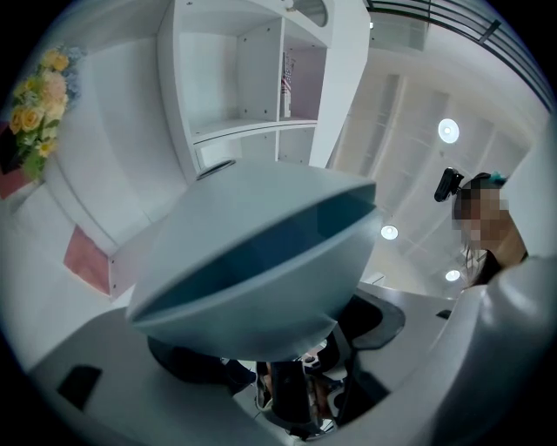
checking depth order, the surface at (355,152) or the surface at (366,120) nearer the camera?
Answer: the surface at (366,120)
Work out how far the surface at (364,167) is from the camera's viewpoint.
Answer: roughly 4.18 m
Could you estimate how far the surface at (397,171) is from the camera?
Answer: roughly 3.32 m
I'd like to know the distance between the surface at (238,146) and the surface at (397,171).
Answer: roughly 5.06 m
